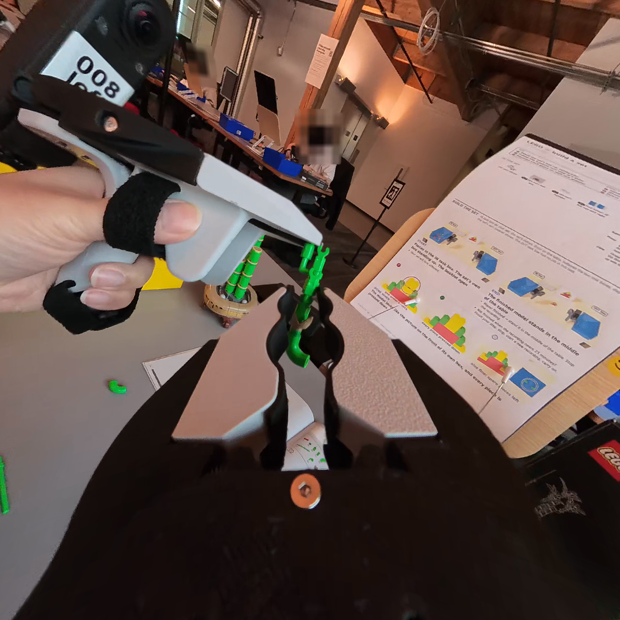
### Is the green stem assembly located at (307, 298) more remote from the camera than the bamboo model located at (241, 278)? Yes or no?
no

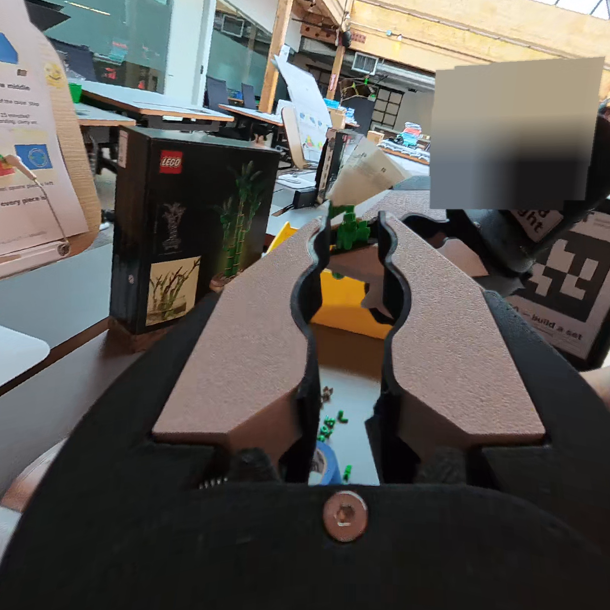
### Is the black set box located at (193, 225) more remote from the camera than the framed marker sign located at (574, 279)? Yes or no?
no

